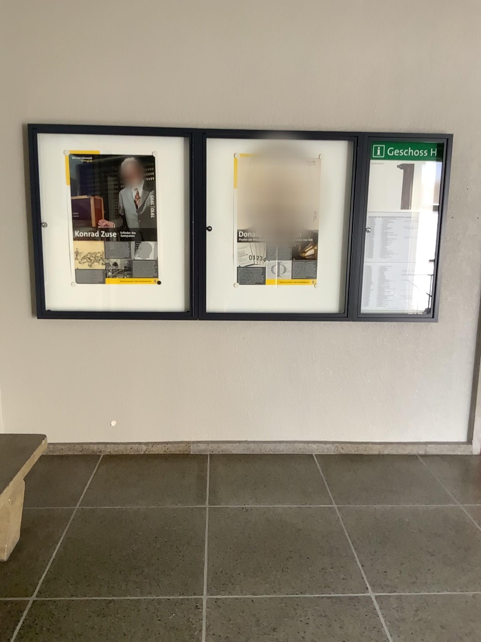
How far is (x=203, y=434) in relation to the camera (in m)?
3.46

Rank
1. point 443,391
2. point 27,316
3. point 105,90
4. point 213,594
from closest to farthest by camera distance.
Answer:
point 213,594
point 105,90
point 27,316
point 443,391

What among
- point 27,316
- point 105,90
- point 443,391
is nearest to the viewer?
point 105,90

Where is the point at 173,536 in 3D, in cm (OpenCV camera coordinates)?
(-32, 102, 252)

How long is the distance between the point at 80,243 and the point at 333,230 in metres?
1.53

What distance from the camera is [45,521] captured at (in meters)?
2.62

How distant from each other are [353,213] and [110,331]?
5.44 ft

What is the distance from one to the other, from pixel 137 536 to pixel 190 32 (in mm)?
2698

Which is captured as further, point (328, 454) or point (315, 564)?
point (328, 454)

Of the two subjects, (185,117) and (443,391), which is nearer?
(185,117)

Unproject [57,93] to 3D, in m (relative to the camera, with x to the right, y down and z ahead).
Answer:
(-1.05, -1.29, 3.06)

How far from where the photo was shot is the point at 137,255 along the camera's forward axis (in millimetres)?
3240

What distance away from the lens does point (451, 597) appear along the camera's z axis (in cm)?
215

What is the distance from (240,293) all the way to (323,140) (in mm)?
1034

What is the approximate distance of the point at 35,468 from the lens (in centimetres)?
320

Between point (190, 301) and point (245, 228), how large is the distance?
0.56 meters

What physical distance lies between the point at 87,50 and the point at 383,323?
2.38 m

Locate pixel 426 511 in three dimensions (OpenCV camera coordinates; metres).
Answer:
(0.96, 1.00, 2.79)

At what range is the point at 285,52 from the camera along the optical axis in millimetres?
3072

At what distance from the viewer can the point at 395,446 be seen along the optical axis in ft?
11.5

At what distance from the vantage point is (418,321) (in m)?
3.40

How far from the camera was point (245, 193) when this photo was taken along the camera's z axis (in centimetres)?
320
